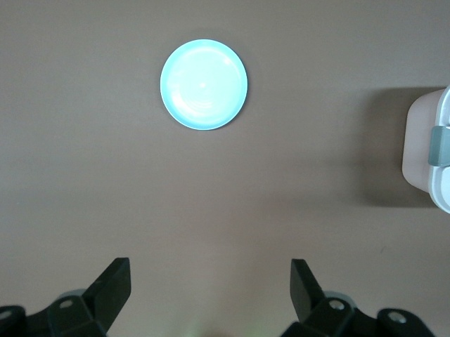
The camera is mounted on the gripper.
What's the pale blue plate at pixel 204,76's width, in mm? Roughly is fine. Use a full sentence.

Side to side, the width of the pale blue plate at pixel 204,76 is about 184mm.

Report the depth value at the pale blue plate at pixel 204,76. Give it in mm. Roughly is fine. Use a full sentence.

The pale blue plate at pixel 204,76 lies at roughly 579mm from the camera.

